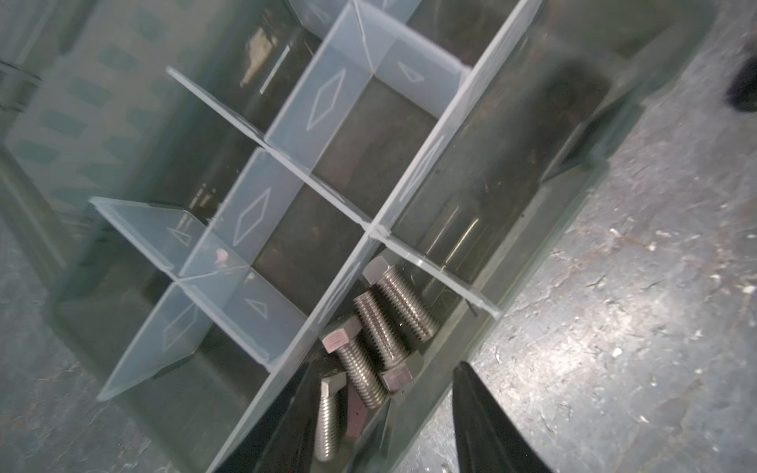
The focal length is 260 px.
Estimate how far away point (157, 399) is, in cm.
14.7
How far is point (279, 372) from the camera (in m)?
0.12
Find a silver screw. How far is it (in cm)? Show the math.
Pixel: (340, 336)
Opposite edges: (337, 322), (373, 409)
Size in pixels = sqrt((373 - 337)**2 + (409 - 322)**2) = 94 px
Actual size ~ 5.1 cm
Distance = focal length * actual size / size in pixels = 260 * 5.1 / 94 = 14.1 cm
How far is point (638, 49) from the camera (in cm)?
13.1
